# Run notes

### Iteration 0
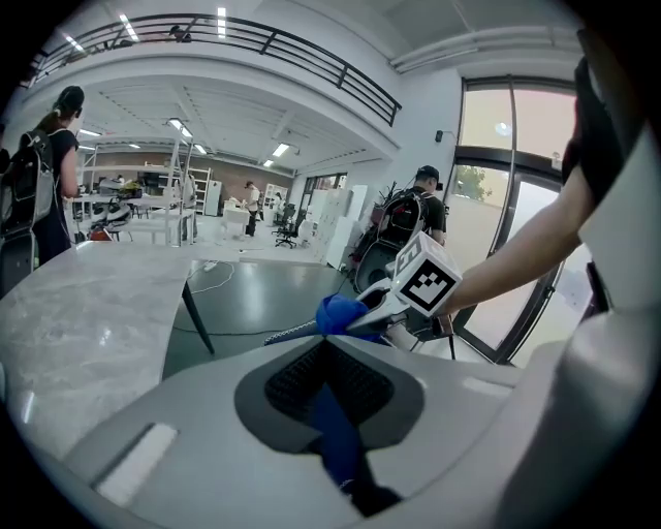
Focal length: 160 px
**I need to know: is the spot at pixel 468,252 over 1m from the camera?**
yes

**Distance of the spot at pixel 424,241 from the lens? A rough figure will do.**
approx. 0.2m

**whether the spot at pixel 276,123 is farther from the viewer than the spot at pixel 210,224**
no


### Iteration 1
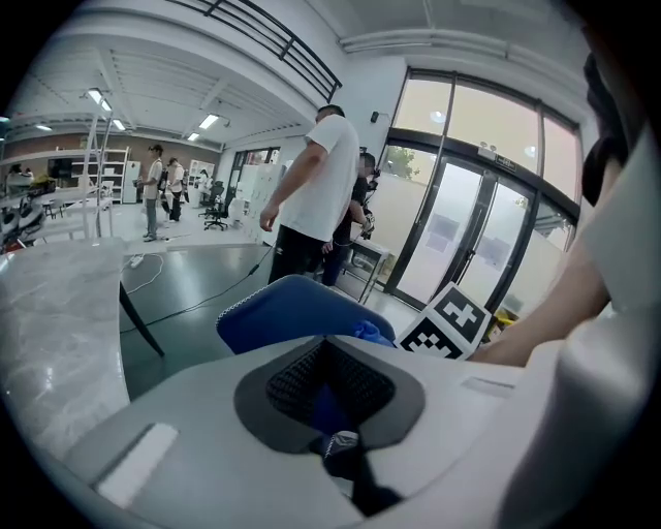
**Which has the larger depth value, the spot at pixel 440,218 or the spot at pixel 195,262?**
the spot at pixel 440,218

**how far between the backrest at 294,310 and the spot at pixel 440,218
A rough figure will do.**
approx. 2.6m

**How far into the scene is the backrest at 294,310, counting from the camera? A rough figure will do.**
approx. 0.3m

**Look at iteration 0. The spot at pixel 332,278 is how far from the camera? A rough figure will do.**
approx. 2.6m

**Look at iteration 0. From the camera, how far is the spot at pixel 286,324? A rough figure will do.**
approx. 1.3m

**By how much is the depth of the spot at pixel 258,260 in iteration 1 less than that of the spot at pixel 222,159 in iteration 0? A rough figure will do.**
2.4m

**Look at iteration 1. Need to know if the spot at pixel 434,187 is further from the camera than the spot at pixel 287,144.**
no

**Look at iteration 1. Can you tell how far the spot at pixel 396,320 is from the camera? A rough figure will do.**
approx. 1.9m

